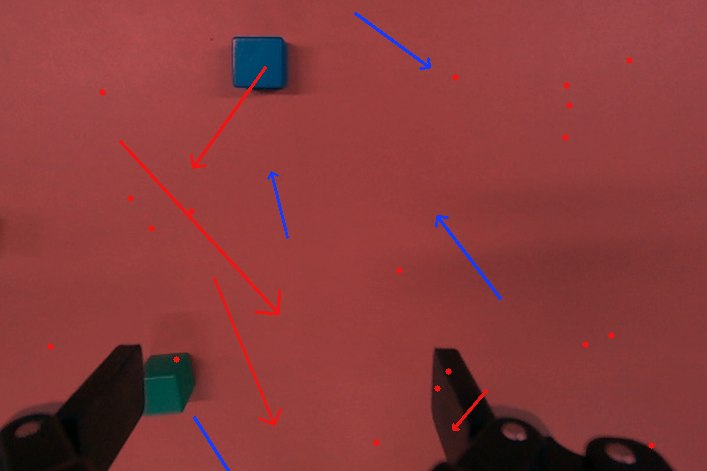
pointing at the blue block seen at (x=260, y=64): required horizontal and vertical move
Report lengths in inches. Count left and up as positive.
(2.0, 5.4)

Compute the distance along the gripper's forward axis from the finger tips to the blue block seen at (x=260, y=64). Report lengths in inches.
13.3

